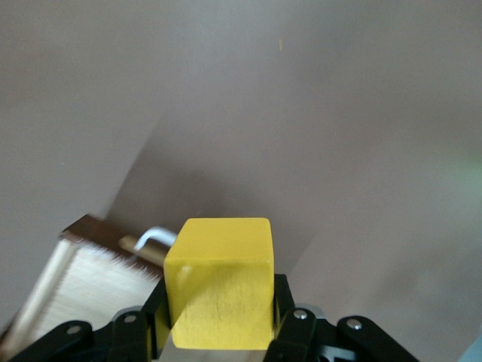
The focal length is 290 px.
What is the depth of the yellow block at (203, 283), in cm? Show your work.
Real span: about 4.9 cm
Opposite edges: (166, 283), (273, 283)
Apparent span = 273 - 166 = 107 px
Depth = focal length * real span / apparent span = 290 * 4.9 / 107 = 13.3 cm
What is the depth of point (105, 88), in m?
0.452
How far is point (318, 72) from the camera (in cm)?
47.8
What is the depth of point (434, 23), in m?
0.477
